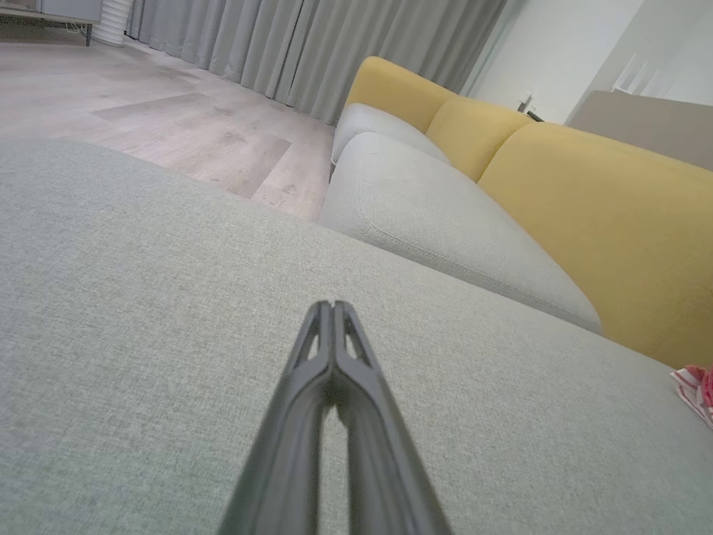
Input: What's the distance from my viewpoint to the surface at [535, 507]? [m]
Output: 0.197m.
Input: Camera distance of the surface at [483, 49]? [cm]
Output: 328.3cm.
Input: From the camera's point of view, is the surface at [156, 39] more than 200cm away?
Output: Yep.
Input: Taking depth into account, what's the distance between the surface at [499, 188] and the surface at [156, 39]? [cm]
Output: 330.7cm.
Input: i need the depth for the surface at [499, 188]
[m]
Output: 1.457m.
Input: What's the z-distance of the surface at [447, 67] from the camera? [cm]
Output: 334.6cm.
